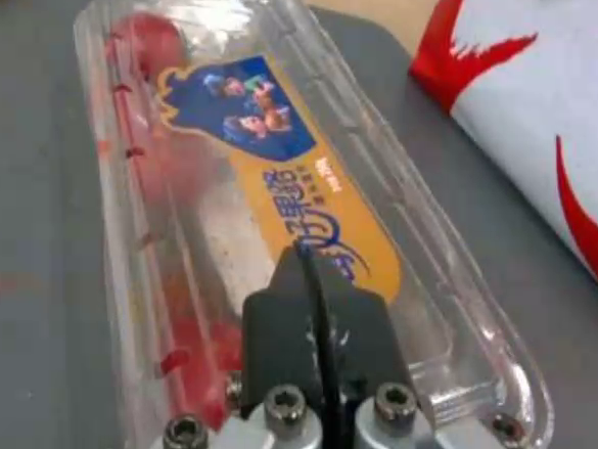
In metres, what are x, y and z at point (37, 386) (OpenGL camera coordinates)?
(-0.076, -0.035, -0.136)

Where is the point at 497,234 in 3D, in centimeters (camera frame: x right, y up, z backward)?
(12.0, -0.5, -31.2)

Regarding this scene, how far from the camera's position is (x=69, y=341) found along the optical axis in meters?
0.15

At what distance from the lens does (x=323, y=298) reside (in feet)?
0.40

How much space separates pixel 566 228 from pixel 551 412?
0.405ft

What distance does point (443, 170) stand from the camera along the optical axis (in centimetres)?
34.3

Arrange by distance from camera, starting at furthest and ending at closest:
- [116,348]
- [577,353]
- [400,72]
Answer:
[400,72] > [577,353] > [116,348]

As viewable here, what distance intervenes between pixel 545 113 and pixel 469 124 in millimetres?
72

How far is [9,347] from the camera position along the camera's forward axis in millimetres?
140

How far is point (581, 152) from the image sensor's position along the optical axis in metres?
0.29

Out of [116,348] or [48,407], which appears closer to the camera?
[48,407]

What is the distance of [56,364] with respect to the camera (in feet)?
0.47

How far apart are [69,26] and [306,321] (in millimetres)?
231

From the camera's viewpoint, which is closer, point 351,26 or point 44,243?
point 44,243

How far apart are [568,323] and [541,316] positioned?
19 mm

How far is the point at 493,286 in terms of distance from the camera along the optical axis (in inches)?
10.67

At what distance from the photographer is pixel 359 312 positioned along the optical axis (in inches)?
4.59
